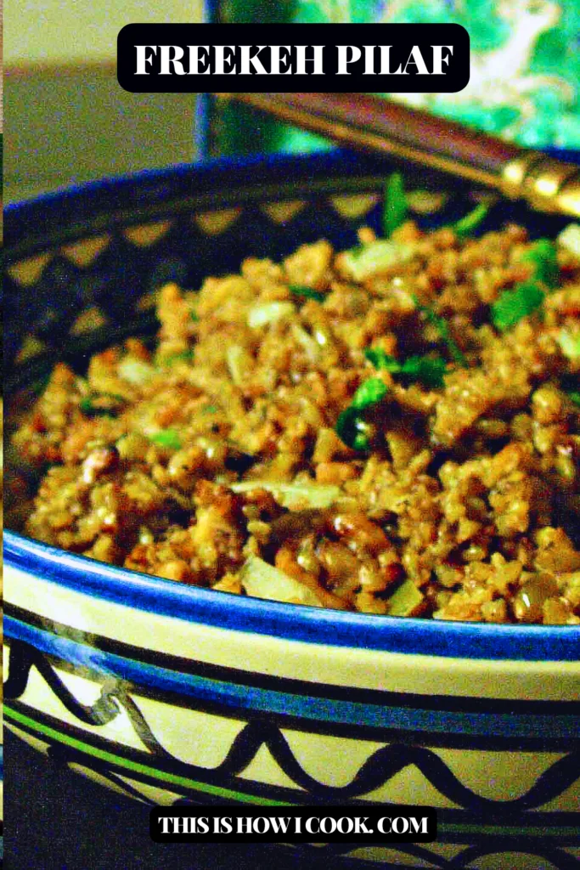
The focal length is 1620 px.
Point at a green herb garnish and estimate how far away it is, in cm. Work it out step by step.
Pixel: (410, 367)
Edges: (364, 355), (442, 375)
Size in the image = sqrt((442 - 364)^2 + (375 - 355)^2) = 81 px
Real size: about 1.9 cm
Distance from the camera = focal length * real size / size in the image = 1620 * 1.9 / 81 = 38.0 cm
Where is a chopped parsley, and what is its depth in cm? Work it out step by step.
Pixel: (528, 288)
Edges: (499, 330), (554, 245)
Size in the image = sqrt((554 - 499)^2 + (330 - 245)^2) = 101 px
Real size: about 2.6 cm
Distance from the camera = focal length * real size / size in the image = 1620 * 2.6 / 101 = 41.7 cm
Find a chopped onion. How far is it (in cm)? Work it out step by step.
Pixel: (294, 494)
Edges: (231, 484), (335, 499)
Size in the image = sqrt((335 - 231)^2 + (499 - 484)^2) = 105 px
Real size: about 2.3 cm
Distance from the camera = focal length * real size / size in the image = 1620 * 2.3 / 105 = 35.5 cm
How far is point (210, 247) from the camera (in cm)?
49.8
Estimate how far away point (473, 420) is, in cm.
36.1
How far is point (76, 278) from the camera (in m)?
0.476
